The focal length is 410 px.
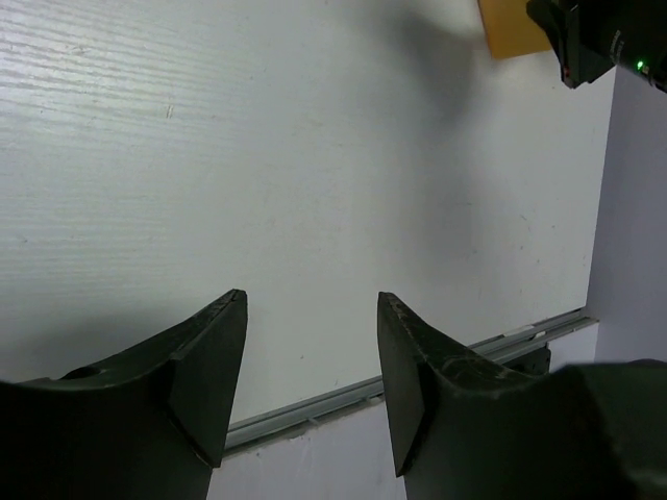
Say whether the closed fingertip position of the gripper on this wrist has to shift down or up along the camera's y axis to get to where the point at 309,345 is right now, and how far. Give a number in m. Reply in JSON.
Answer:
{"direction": "down", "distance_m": 0.053}

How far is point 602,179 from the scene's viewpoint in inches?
25.66

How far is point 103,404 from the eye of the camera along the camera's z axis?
5.5 cm

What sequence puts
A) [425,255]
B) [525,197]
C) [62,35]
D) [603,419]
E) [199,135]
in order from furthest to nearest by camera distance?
[525,197] > [425,255] > [199,135] > [62,35] > [603,419]

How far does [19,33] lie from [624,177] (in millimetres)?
754

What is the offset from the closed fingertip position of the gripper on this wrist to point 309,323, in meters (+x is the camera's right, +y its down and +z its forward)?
(-0.007, 0.036, 0.161)

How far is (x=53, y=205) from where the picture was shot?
0.20 metres

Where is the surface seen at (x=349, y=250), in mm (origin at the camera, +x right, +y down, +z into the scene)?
(19, -3, 325)

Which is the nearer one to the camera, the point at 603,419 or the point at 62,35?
the point at 603,419

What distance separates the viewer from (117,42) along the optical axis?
0.21 meters

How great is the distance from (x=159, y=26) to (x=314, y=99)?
0.348 ft

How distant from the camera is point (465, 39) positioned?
37.7 cm

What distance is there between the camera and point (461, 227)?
16.25 inches

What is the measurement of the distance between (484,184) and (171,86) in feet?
1.06

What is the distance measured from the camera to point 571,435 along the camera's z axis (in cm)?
3.5

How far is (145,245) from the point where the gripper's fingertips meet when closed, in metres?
0.13

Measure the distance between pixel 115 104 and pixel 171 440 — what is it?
19.2cm

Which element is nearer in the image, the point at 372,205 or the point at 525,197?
the point at 372,205

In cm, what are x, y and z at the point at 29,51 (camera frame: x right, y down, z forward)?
(-13.7, -9.4, 18.7)

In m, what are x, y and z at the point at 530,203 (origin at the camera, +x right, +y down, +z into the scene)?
(0.249, -0.061, 0.494)

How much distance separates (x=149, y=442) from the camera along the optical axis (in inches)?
2.72

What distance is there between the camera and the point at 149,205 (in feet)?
0.75

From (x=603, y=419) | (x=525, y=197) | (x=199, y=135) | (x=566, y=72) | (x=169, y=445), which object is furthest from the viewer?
(x=525, y=197)

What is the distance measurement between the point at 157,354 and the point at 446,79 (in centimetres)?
36.4

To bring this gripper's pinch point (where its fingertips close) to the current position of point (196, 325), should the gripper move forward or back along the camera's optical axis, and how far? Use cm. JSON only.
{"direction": "back", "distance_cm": 4.3}

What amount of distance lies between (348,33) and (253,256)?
0.576ft

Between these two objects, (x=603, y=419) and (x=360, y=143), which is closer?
(x=603, y=419)
